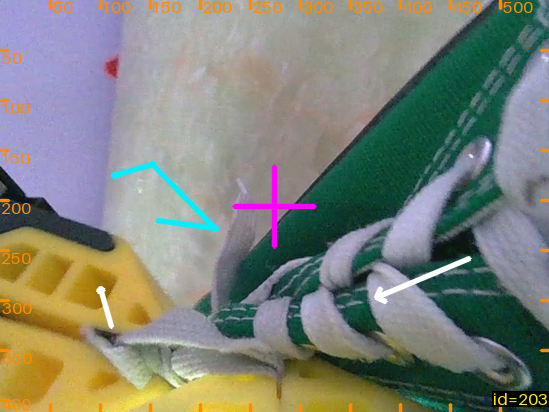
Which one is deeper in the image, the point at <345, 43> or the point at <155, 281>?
point at <345, 43>

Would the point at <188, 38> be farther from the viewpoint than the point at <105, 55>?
No.

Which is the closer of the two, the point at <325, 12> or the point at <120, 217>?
point at <325, 12>

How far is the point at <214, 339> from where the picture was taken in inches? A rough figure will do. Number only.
3

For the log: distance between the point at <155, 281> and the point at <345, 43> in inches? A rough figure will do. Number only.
4

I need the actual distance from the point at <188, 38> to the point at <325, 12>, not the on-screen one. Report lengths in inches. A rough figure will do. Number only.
6

